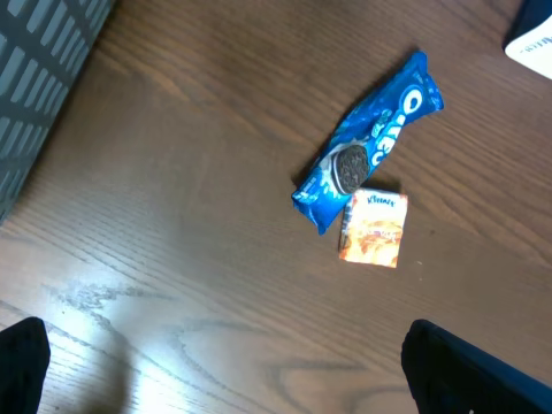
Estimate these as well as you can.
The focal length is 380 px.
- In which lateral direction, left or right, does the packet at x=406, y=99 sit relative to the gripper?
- Right
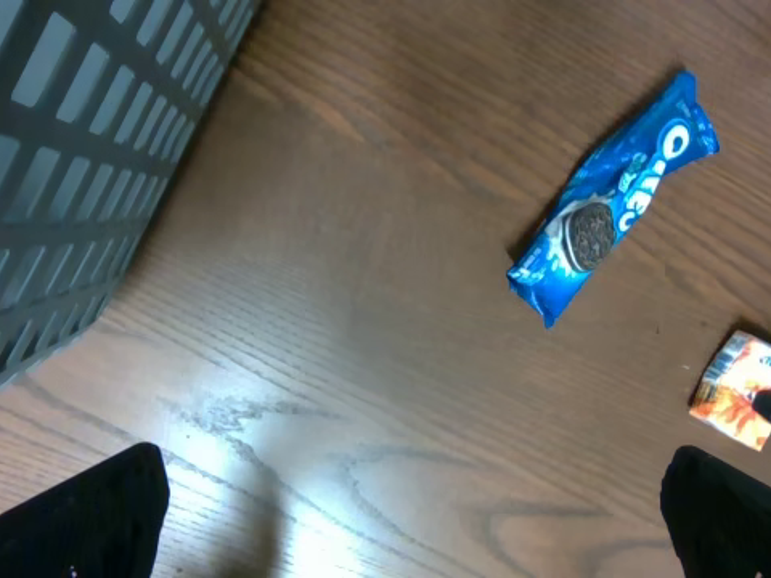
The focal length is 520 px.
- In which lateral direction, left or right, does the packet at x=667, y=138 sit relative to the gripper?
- Right
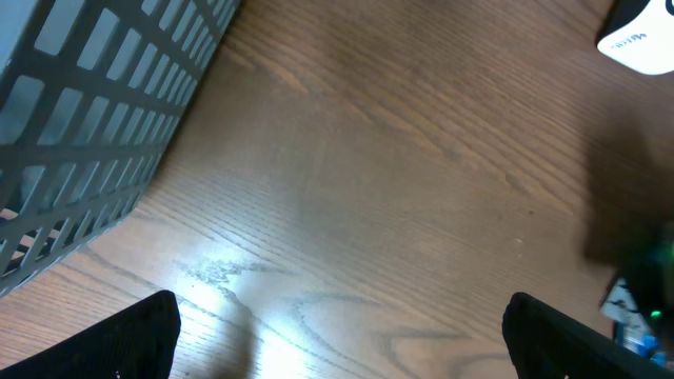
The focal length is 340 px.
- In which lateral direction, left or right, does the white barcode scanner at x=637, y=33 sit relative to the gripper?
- Right
